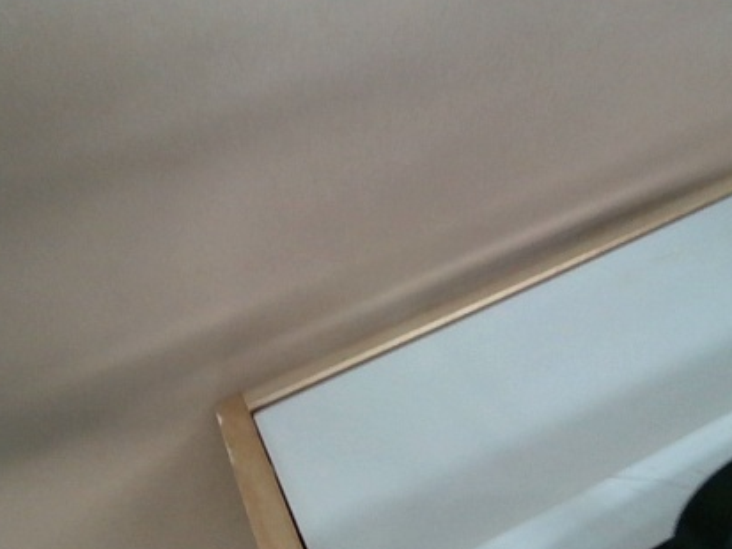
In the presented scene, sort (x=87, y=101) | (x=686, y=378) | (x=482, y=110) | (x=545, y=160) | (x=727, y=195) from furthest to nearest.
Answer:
(x=727, y=195)
(x=545, y=160)
(x=482, y=110)
(x=686, y=378)
(x=87, y=101)

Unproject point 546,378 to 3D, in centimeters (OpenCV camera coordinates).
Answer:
(6.6, 3.8, 24.6)

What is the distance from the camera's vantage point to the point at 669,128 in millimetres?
294

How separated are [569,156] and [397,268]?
8.4 centimetres

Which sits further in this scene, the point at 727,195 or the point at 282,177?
the point at 727,195

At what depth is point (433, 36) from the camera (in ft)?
0.774

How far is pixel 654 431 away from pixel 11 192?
0.212 metres

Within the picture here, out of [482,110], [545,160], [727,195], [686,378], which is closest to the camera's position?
[686,378]

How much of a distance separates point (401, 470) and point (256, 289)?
8.3 cm

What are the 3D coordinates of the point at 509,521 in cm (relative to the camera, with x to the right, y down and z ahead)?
(4.3, 7.5, 20.0)

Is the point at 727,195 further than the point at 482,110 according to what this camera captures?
Yes

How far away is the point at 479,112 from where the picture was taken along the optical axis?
25.6 cm

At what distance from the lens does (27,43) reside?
0.194 metres

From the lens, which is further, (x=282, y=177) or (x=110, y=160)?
(x=282, y=177)

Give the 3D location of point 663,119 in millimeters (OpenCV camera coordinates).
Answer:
(126, -66, 290)

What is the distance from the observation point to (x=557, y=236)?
0.296 meters

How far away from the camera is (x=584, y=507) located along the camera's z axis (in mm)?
196

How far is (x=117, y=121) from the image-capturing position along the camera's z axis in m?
0.211

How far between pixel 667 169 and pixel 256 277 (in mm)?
188

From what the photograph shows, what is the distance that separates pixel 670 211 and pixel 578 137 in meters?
0.067

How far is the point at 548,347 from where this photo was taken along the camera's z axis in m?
0.259

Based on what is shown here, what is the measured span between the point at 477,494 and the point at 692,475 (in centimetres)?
6.4

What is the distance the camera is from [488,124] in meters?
0.259
